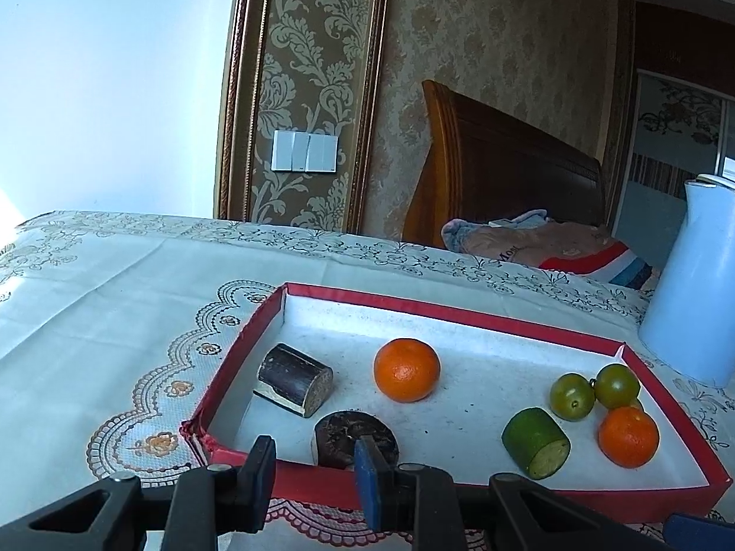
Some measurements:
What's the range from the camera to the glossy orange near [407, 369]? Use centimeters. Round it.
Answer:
27 cm.
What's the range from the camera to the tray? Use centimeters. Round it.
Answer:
33 cm.
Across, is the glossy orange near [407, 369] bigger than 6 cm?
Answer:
No
